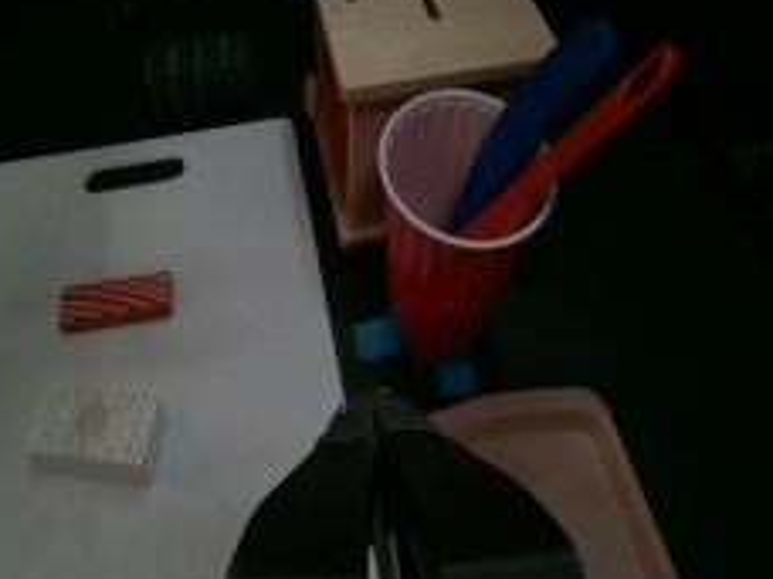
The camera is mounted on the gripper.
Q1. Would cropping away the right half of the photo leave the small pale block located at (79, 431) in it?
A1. yes

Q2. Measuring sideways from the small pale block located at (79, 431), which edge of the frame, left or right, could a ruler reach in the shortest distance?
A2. left

